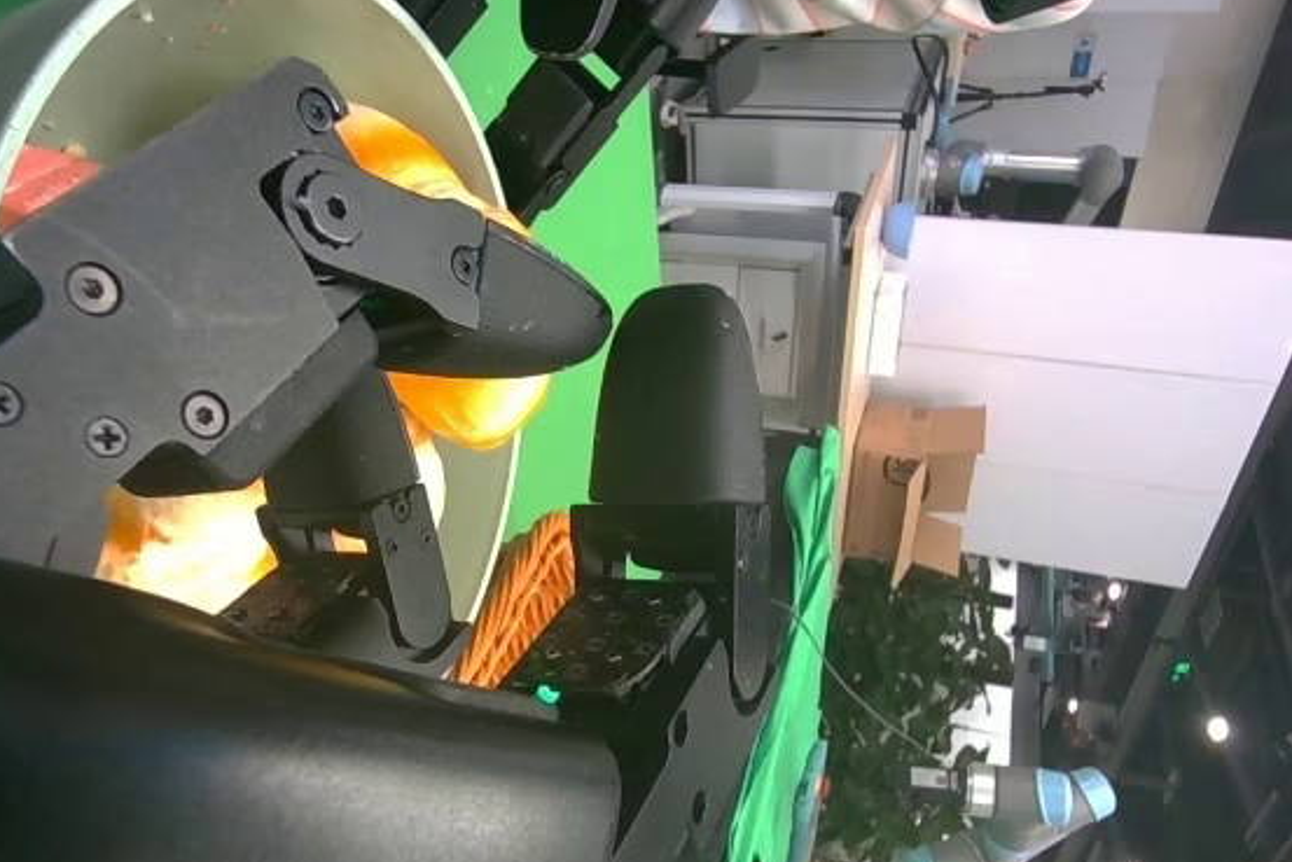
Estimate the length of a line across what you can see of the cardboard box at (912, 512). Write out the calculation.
Actual size ≈ 44.0 cm
Edges: (907, 570), (923, 407)
Size in the image = sqrt((923 - 907)^2 + (570 - 407)^2) = 164 px
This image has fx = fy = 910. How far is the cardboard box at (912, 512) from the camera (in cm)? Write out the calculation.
Distance = focal length * actual size / size in the image = 910 * 44.0 / 164 = 244.1 cm
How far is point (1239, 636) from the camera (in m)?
4.90
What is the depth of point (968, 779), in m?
1.21
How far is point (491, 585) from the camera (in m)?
0.33
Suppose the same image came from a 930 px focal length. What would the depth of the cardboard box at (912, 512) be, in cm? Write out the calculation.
Distance = focal length * actual size / size in the image = 930 * 44.0 / 164 = 249.5 cm
